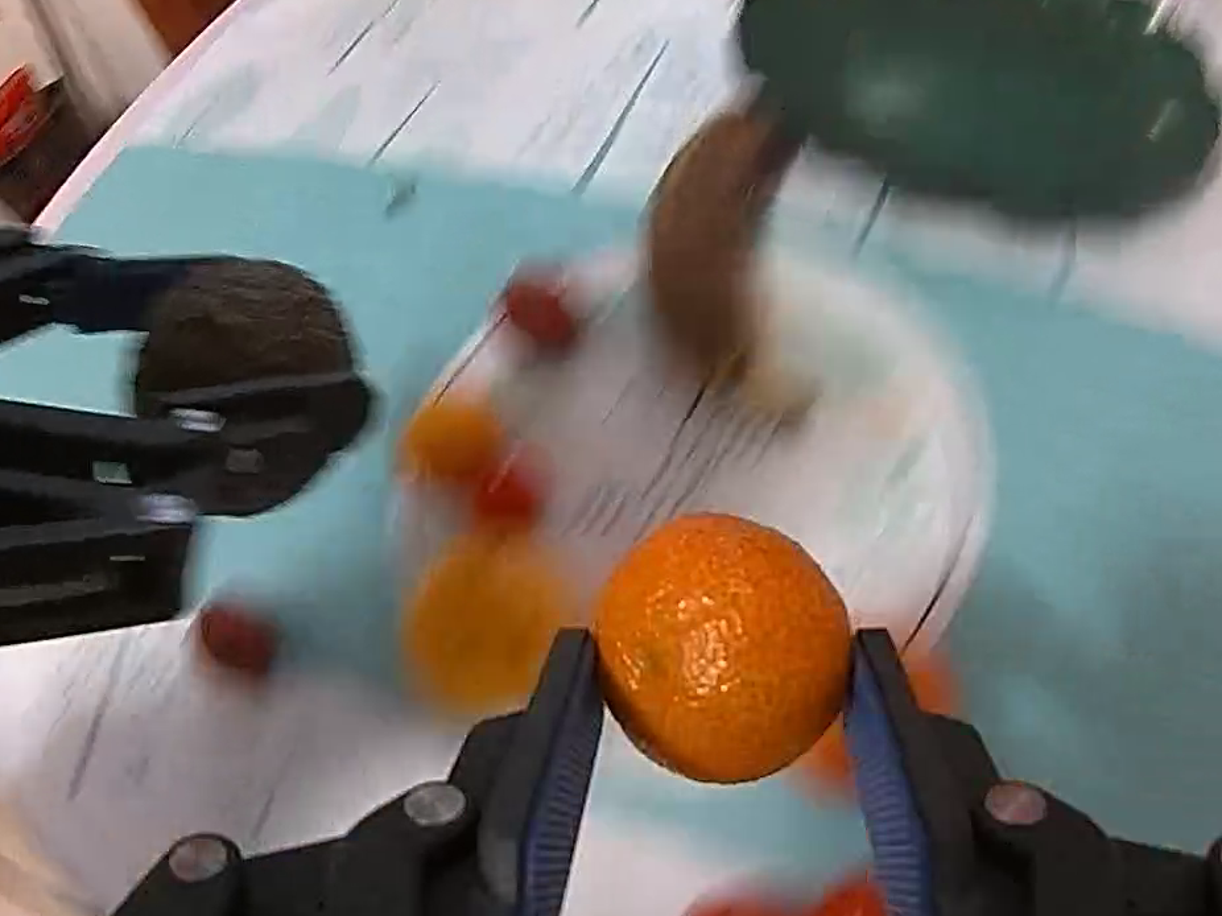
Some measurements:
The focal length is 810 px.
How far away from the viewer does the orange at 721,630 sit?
10.4 cm

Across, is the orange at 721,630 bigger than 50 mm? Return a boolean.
False

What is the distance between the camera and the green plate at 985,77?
34.9 cm

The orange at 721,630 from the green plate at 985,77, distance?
34.1 cm

